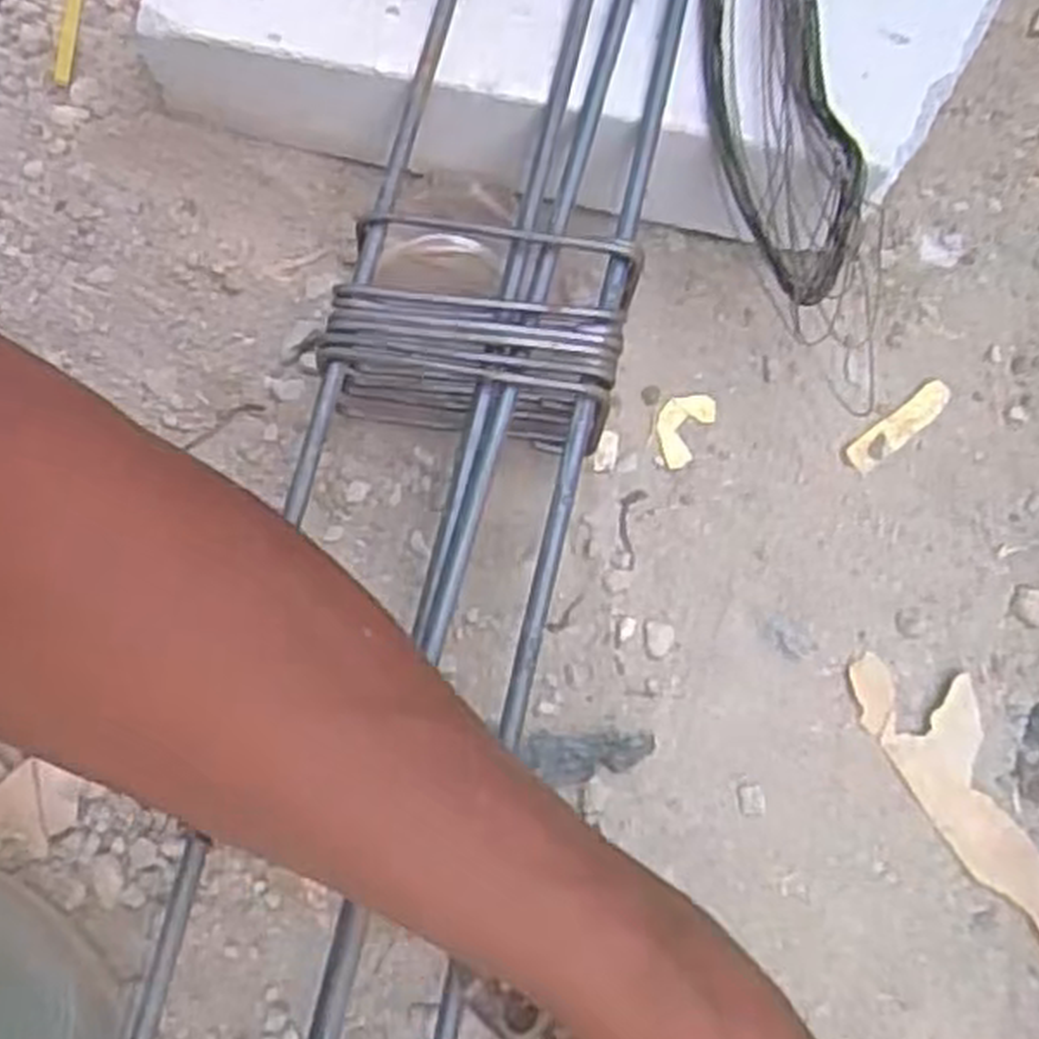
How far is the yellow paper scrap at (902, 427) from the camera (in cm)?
51.0
